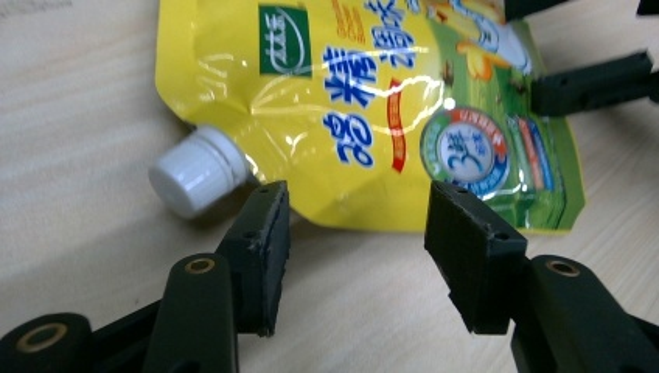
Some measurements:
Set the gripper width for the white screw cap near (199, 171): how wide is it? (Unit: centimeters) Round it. 3
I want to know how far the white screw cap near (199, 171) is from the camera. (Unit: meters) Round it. 0.10
